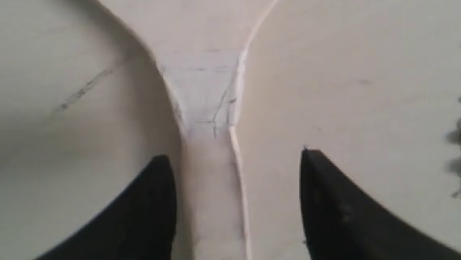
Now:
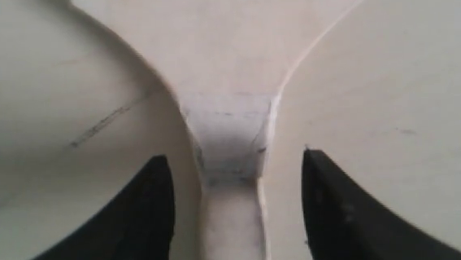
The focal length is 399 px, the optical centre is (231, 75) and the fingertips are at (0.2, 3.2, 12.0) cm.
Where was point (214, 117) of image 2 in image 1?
[189, 72]
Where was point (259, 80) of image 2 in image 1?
[227, 37]
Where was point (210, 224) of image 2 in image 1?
[190, 169]
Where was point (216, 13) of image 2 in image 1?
out of view
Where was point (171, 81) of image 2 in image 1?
[149, 41]
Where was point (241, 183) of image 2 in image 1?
[216, 131]
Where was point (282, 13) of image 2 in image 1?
out of view
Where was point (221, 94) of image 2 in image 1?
[194, 52]
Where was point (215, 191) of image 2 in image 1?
[193, 139]
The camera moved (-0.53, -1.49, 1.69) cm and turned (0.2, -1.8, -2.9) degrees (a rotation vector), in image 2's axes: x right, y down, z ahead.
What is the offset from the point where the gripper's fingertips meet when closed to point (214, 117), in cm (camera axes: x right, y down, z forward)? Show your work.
In image 1: (189, 72)
Lens distortion: small
With the camera's turn undone = (189, 72) rotated by (-0.2, 1.8, 2.9) degrees = (202, 72)
Parallax in y = 72 - 117 = -45 px
Pixels from centre = 72 - 75 = -3 px
Depth = (focal length × move down - pixels from centre × move ahead) / parallax = (399 × (-1.49) - (-3) × 1.69) / (-45) = (-594.51 - (-5.07)) / (-45) = -589.44 / (-45) = 13.1 cm
Right of the camera = (x - centre x) × depth / focal length = (214 - 231) × 13.1 / 399 = -0.6 cm
Down from the camera = (y - centre y) × depth / focal length = (117 - 75) × 13.1 / 399 = 1.4 cm
From the fingertips = (right, down, depth) - fingertips = (-0.6, 1.4, 13.1) - (0.2, 3.2, 12.0) = (-0.8, -1.8, 1.1) cm
Is that point where the fingertips would close? no
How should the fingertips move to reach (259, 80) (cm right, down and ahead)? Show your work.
In image 1: (227, 37)
Lens distortion: small
With the camera's turn undone = (227, 37) rotated by (-0.2, 1.8, 2.9) degrees = (241, 39)
Parallax in y = 39 - 80 = -41 px
Pixels from centre = 39 - 75 = -36 px
Depth = (focal length × move down - pixels from centre × move ahead) / parallax = (399 × (-1.49) - (-36) × 1.69) / (-41) = (-594.51 - (-60.84)) / (-41) = -533.67 / (-41) = 13.0 cm
Right of the camera = (x - centre x) × depth / focal length = (259 - 231) × 13.0 / 399 = 0.9 cm
Down from the camera = (y - centre y) × depth / focal length = (80 - 75) × 13.0 / 399 = 0.2 cm
From the fingertips = (right, down, depth) - fingertips = (0.9, 0.2, 13.0) - (0.2, 3.2, 12.0) = (0.7, -3.0, 1.0) cm
Is that point where the fingertips would close? no
